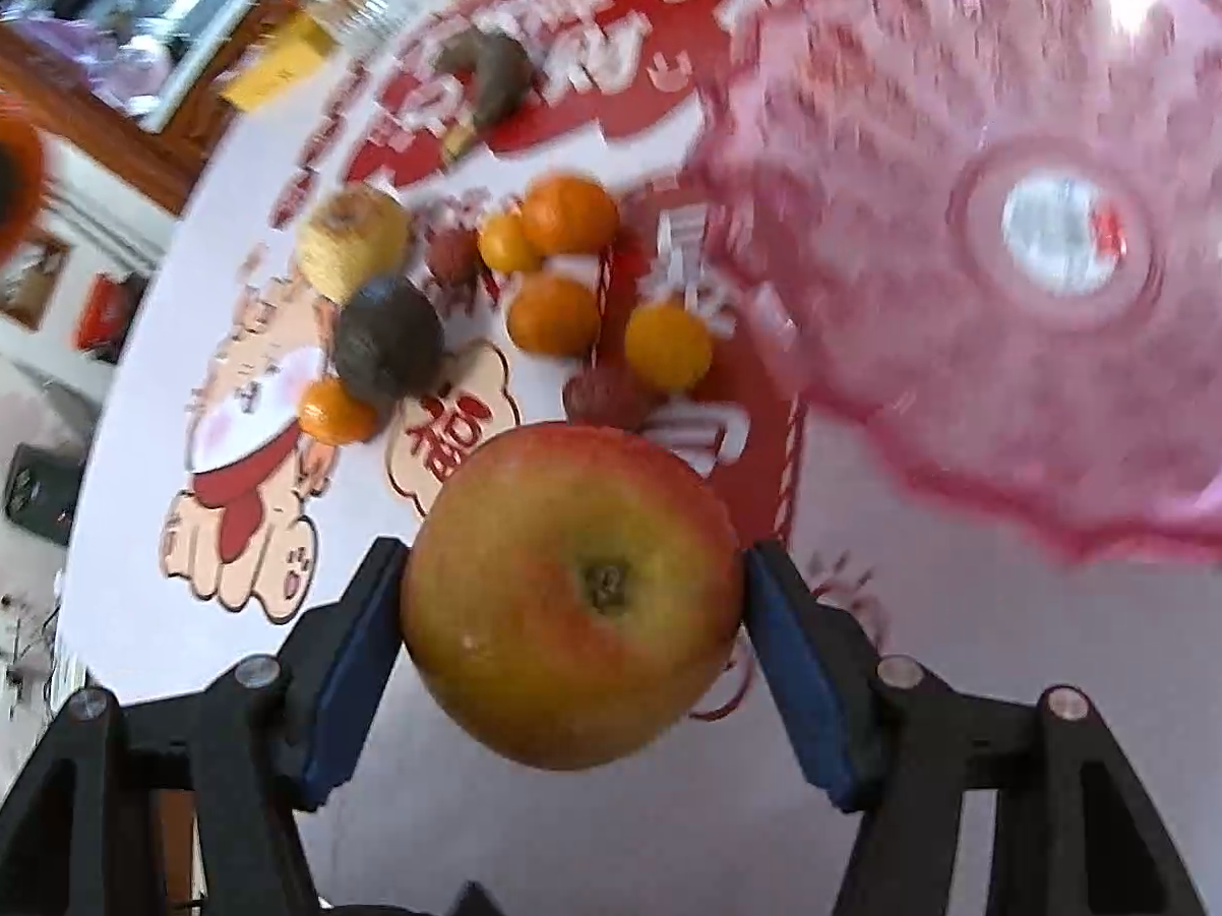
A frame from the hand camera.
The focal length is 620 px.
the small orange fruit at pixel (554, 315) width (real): 4.0 centimeters.
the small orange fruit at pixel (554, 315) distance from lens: 25.3 centimeters.
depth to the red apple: 9.0 centimeters.
